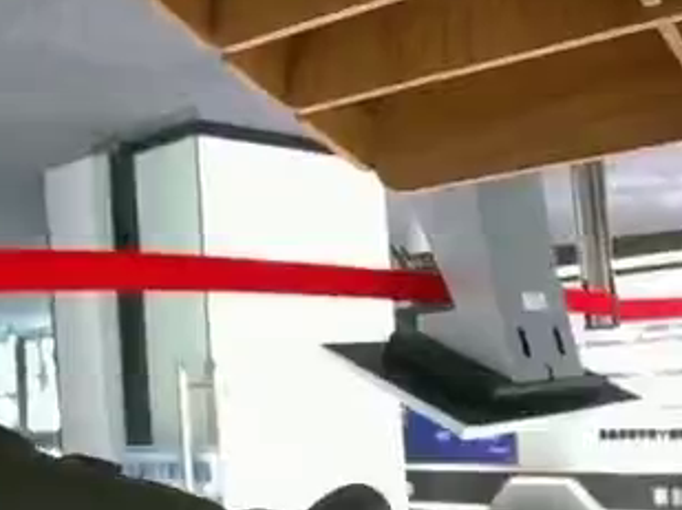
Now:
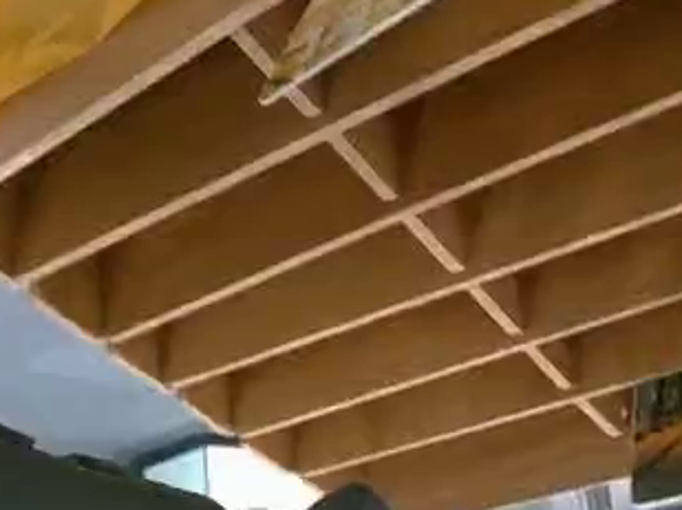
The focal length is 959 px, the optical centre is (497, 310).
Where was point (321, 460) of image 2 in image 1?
[323, 88]
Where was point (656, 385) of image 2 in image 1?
out of view
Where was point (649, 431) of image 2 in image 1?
out of view
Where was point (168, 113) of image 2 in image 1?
out of view
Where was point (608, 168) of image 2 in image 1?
out of view
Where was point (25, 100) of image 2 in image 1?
out of view
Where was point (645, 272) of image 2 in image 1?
out of view
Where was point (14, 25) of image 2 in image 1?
out of view
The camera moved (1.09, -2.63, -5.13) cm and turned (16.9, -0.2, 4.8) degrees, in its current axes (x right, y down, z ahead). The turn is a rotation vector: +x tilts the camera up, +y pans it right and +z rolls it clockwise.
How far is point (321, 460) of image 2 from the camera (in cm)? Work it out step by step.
Same point in image 1: (323, 88)
Lens distortion: small
Without the rotation = (323, 88) rotated by (-16.9, 0.2, -4.8) degrees = (324, 389)
Disparity in y = 389 - 460 = -71 px
Pixels from centre = 389 - 310 = 79 px
Depth = (focal length × move down - pixels from centre × move ahead) / disparity = (959 × (-2.63) - 79 × (-5.13)) / (-71) = (-2522.17 - (-405.27)) / (-71) = -2116.9 / (-71) = 29.8 cm
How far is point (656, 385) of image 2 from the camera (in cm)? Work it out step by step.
Same point in image 1: out of view, so can't triangulate
Depth ≈ 24.4 cm
